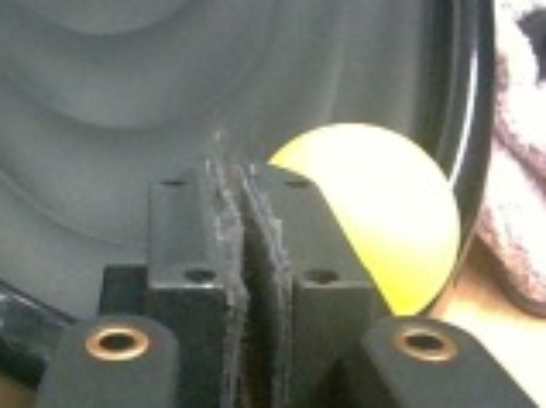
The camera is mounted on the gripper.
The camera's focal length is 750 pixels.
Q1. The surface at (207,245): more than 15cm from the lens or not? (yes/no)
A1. No.

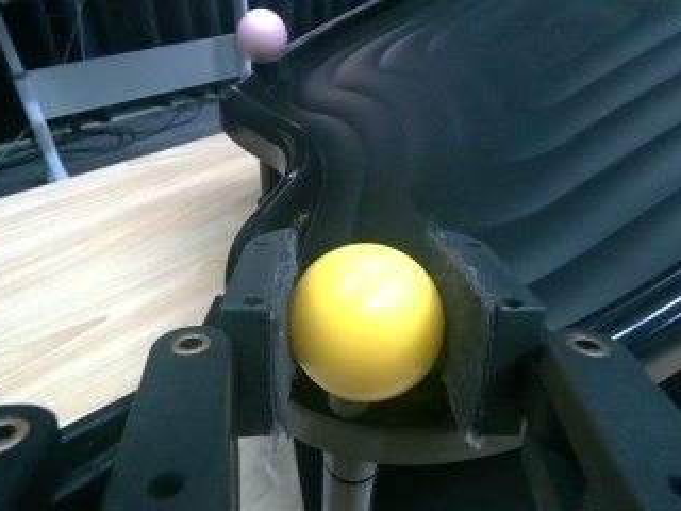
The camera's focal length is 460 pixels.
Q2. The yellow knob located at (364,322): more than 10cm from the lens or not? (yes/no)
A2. No.

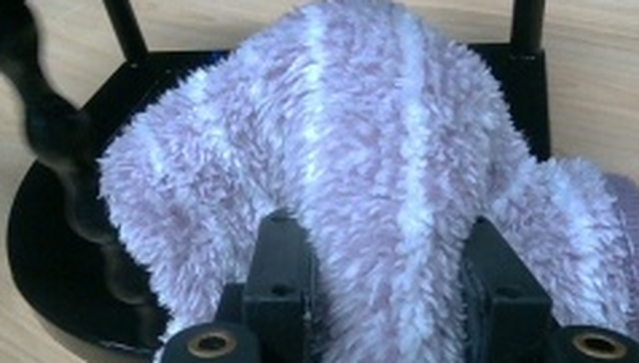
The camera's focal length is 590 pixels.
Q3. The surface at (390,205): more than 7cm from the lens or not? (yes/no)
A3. Yes.

